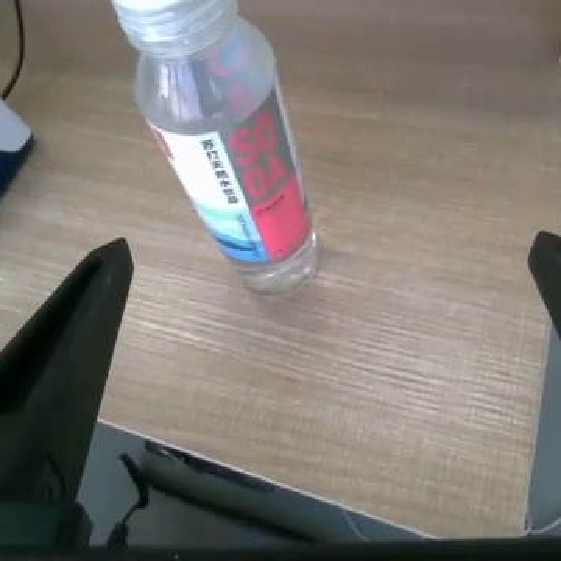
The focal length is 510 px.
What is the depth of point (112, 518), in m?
0.904
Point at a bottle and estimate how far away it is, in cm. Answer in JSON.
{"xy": [208, 98], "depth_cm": 18.6}
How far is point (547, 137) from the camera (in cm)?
35.7
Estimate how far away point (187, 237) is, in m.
0.365
